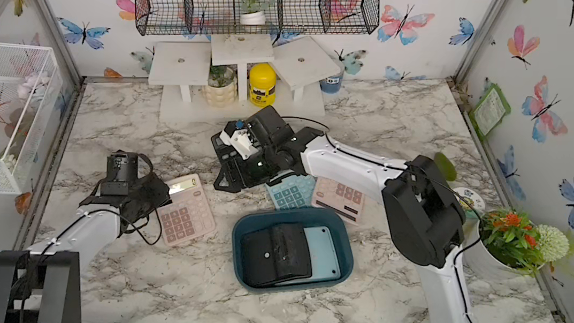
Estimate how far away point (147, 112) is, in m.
1.154
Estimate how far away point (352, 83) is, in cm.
122.6
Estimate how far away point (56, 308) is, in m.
0.433
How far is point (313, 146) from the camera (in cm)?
69.8
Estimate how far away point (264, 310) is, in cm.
82.2
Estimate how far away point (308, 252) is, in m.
0.857
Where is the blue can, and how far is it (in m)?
(332, 84), 1.169 m
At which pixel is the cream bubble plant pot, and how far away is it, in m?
(221, 90), 1.098 m
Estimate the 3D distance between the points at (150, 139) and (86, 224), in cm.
53.4
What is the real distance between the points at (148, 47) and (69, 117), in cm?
31.5
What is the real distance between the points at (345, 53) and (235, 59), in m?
0.387
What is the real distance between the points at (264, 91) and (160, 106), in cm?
30.4
